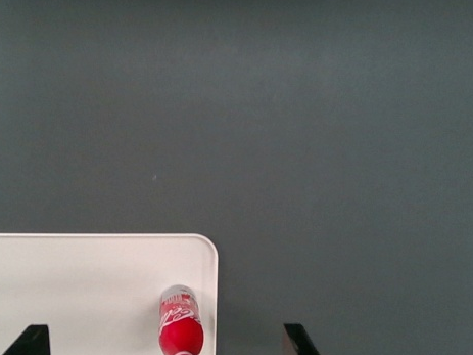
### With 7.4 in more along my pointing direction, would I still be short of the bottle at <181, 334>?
yes

